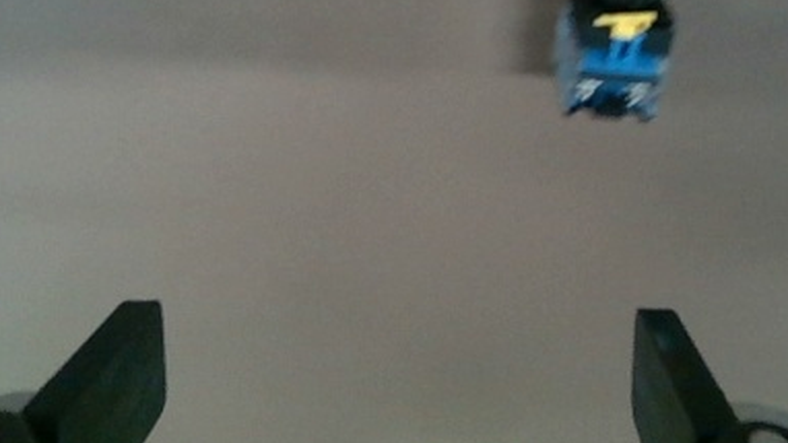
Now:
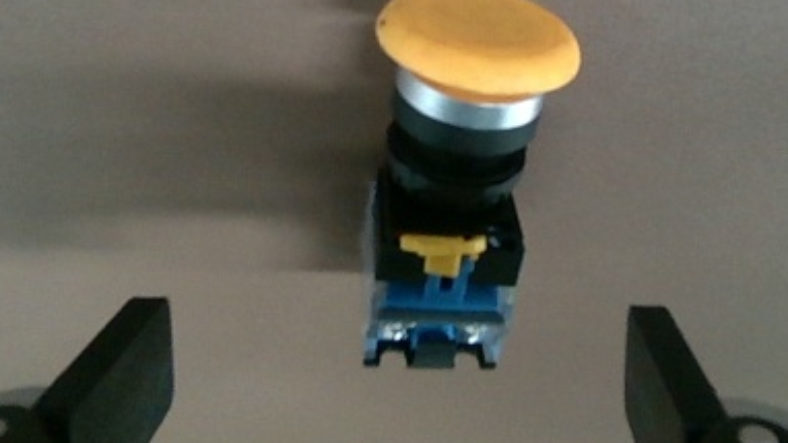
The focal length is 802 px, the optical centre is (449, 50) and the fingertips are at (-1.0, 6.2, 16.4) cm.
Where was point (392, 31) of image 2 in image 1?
out of view
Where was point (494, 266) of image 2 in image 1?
[655, 40]
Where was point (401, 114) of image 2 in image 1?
out of view
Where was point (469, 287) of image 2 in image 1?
[638, 55]
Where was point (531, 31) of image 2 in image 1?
out of view
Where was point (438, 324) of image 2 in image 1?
[616, 86]
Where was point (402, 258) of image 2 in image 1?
[594, 33]
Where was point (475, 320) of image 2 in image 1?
[641, 82]
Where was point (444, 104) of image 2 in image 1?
out of view
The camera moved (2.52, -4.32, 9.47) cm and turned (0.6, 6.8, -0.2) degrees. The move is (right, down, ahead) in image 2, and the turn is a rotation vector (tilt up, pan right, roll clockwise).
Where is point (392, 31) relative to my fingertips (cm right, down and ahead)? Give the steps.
Match in image 1: out of view, so can't triangulate
Depth: about 14.7 cm
Right of the camera = (x - centre x) * depth / focal length = (392 - 449) * 14.7 / 802 = -1.0 cm
Down from the camera = (y - centre y) * depth / focal length = (31 - 50) * 14.7 / 802 = -0.3 cm
Offset = (right, down, depth) - fingertips = (-1.0, -0.3, 14.7) - (-1.0, 6.2, 16.4) = (0.0, -6.5, -1.7) cm
Between the fingers? no
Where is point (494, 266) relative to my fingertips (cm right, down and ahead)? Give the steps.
Match in image 1: (655, 40)
Lens distortion: small
Without the rotation = (655, 40) rotated by (-0.6, -6.8, 0.2) degrees = (556, 49)
Parallax in y = 49 - 266 = -217 px
Pixels from centre = 49 - 50 = -1 px
Depth = (focal length * move down - pixels from centre * move ahead) / parallax = (802 * (-4.32) - (-1) * 9.47) / (-217) = (-3464.64 - (-9.47)) / (-217) = -3455.17 / (-217) = 15.9 cm
Right of the camera = (x - centre x) * depth / focal length = (494 - 449) * 15.9 / 802 = 0.9 cm
Down from the camera = (y - centre y) * depth / focal length = (266 - 50) * 15.9 / 802 = 4.3 cm
Offset = (right, down, depth) - fingertips = (0.9, 4.3, 15.9) - (-1.0, 6.2, 16.4) = (1.9, -1.9, -0.5) cm
Between the fingers? no
